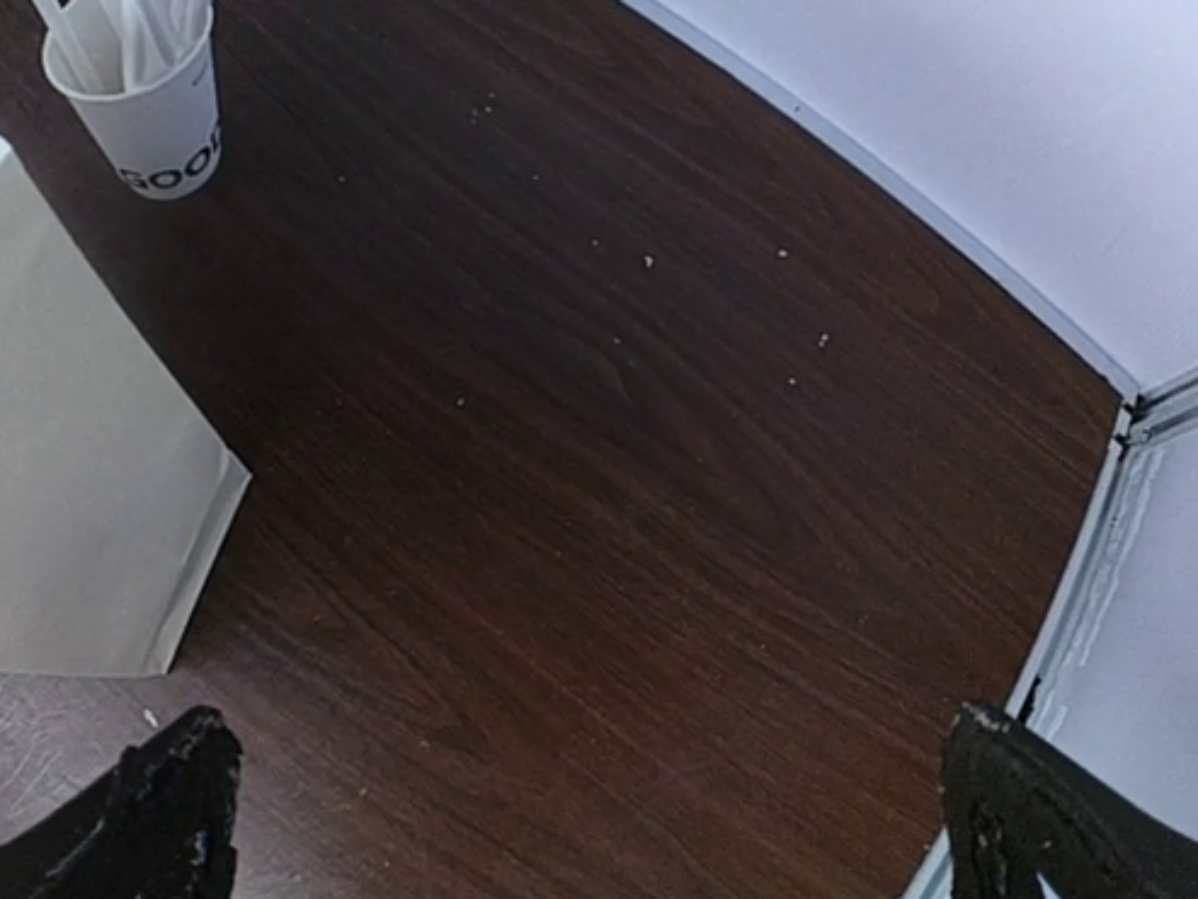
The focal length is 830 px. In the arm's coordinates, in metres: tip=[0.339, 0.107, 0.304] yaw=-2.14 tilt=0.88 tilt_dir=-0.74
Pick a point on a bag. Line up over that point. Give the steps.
Bag: pixel (15, 497)
Going straight down, the gripper lands at: (467, 717)
Gap right in the picture ≈ -0.131 m
Gap up in the picture ≈ 0.048 m
Picture right, in the arm's axes = (cos(yaw), sin(yaw)) = (cos(-2.14), sin(-2.14)) = (-0.539, -0.842)
Picture up, in the arm's axes = (-sin(yaw), cos(yaw)) = (0.842, -0.539)
Move = gap right × picture right + gap up × picture up = -0.131 × (-0.539, -0.842) + 0.048 × (0.842, -0.539) = (0.111, 0.084) m
Goal = tip + move = (0.339, 0.107) + (0.111, 0.084) = (0.450, 0.191) m
Length of the move = √(0.111² + 0.084²) = 0.139 m
Lined up before the move (within 0.02 m)? 0.139 ≥ 0.02, so no
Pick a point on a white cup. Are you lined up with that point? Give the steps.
White cup: pixel (156, 129)
Going straight down, the gripper lands at: (467, 717)
Gap right in the picture ≈ -0.172 m
Gap up in the picture ≈ 0.259 m
Picture right, in the arm's axes = (cos(yaw), sin(yaw)) = (cos(-2.14), sin(-2.14)) = (-0.539, -0.842)
Picture up, in the arm's axes = (-sin(yaw), cos(yaw)) = (0.842, -0.539)
Move = gap right × picture right + gap up × picture up = -0.172 × (-0.539, -0.842) + 0.259 × (0.842, -0.539) = (0.311, 0.005) m
Goal = tip + move = (0.339, 0.107) + (0.311, 0.005) = (0.650, 0.112) m
Length of the move = √(0.311² + 0.005²) = 0.311 m
Lined up (within 0.02 m)? 0.311 ≥ 0.02, so no
